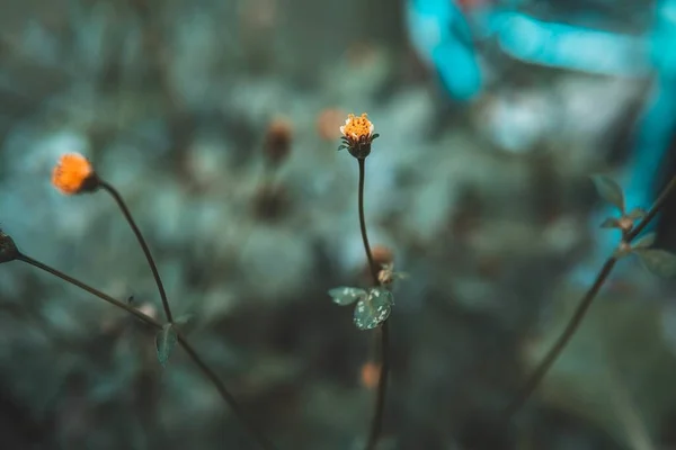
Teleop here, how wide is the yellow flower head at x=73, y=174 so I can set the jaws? 1.1 cm
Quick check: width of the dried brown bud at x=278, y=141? 0.9 cm
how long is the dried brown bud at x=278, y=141 1.6 cm
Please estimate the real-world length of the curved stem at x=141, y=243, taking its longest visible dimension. 4.1 cm
